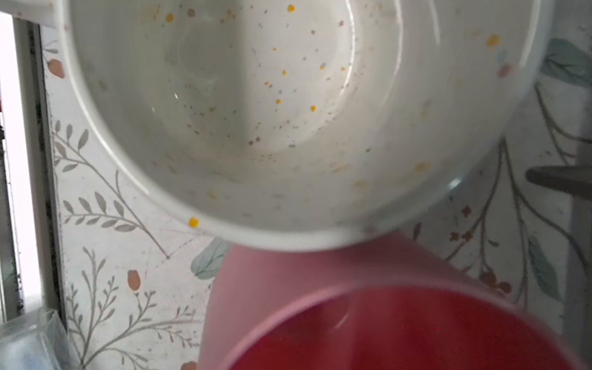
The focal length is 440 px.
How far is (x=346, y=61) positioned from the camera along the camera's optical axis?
0.552 feet

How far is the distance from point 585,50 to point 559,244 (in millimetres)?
71

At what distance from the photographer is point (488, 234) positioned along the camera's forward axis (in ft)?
0.648

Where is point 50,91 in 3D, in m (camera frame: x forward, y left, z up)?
(0.158, 0.099, 0.035)

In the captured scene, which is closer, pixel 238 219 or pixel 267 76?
pixel 238 219

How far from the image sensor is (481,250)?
0.651 ft

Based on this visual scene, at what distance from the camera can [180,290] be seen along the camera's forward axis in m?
0.181

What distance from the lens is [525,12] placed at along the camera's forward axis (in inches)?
3.40

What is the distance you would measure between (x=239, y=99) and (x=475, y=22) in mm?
90

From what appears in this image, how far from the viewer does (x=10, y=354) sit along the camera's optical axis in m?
0.156

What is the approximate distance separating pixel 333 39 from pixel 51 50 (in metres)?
0.111

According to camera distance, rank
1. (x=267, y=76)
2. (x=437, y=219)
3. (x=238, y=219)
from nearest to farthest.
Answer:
1. (x=238, y=219)
2. (x=267, y=76)
3. (x=437, y=219)

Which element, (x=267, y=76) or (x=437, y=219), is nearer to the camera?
(x=267, y=76)

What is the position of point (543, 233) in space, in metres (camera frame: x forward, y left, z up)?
(0.200, -0.095, -0.017)

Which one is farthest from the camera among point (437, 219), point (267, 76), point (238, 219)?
point (437, 219)

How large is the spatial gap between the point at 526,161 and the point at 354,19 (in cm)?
8.7

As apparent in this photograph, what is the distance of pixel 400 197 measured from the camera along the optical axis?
9.0 cm

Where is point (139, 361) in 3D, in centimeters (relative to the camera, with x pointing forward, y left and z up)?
(18.4, 6.9, -7.2)

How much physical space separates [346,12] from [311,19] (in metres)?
0.013

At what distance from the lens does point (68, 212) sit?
0.549 feet

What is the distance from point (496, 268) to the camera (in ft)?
0.658

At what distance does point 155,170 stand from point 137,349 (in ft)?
0.417
